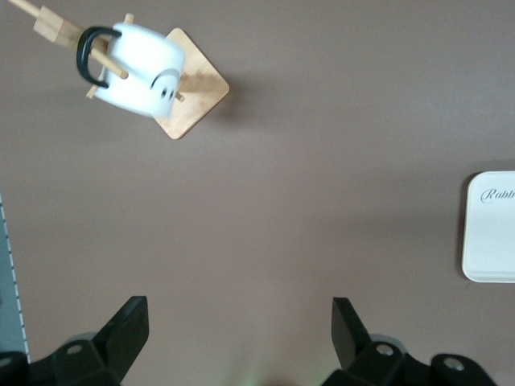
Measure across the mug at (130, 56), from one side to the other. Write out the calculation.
Actual size ~ 9.0 cm
Opposite edges: (116, 105), (139, 26)
Apparent size = sqrt((139 - 116)**2 + (105 - 26)**2) = 82 px
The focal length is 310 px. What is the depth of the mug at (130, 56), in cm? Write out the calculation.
Distance = focal length * actual size / apparent size = 310 * 9.0 / 82 = 34.0 cm
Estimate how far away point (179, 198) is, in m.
0.677
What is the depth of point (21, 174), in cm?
71.5
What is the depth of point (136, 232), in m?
0.703
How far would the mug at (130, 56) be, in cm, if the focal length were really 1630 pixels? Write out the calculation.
Distance = focal length * actual size / apparent size = 1630 * 9.0 / 82 = 178.9 cm
